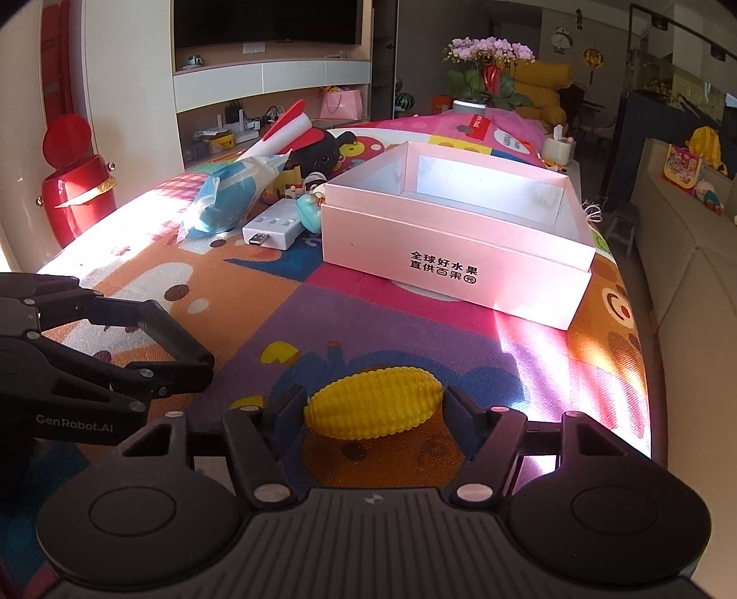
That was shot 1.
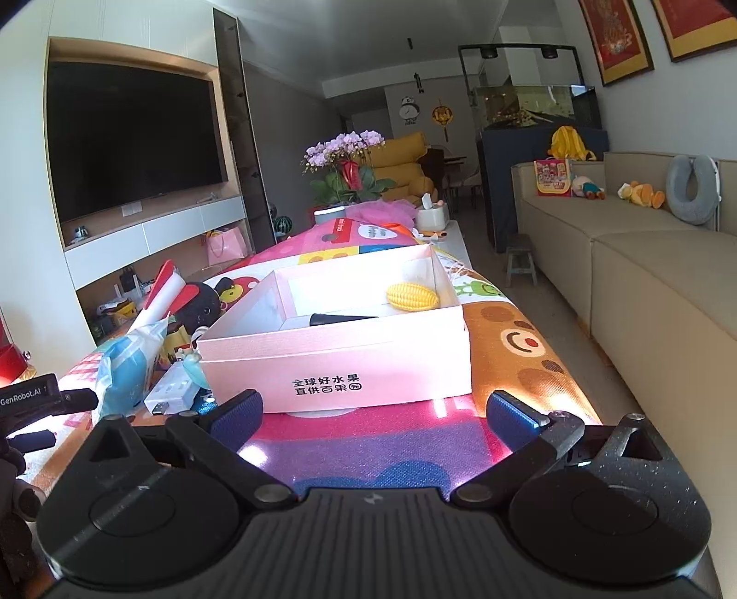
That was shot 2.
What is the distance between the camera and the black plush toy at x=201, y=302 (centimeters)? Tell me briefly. Estimated at 41.8 cm.
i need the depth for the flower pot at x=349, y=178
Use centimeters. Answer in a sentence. The depth is 145.9 cm.
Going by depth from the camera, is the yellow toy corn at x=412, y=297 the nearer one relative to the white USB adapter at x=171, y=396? no
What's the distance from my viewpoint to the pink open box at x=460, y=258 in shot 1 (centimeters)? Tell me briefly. Roughly 22.6 cm.
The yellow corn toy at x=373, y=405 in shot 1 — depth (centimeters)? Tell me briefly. 12.0 cm.
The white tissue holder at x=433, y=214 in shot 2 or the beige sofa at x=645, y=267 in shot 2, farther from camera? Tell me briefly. Probably the white tissue holder.
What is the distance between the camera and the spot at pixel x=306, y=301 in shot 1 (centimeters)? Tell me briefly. Estimated at 24.3 cm.
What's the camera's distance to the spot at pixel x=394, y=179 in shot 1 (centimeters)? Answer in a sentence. I'd say 37.0 cm.
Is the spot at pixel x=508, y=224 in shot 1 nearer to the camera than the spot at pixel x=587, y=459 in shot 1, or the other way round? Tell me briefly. The spot at pixel x=587, y=459 in shot 1, I think.
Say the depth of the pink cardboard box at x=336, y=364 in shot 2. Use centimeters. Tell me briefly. 23.0 cm.
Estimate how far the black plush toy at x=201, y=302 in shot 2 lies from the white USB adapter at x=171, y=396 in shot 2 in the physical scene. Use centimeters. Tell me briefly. Somewhere around 18.6 cm.
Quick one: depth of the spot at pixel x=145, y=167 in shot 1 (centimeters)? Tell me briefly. Approximately 122.0 cm.
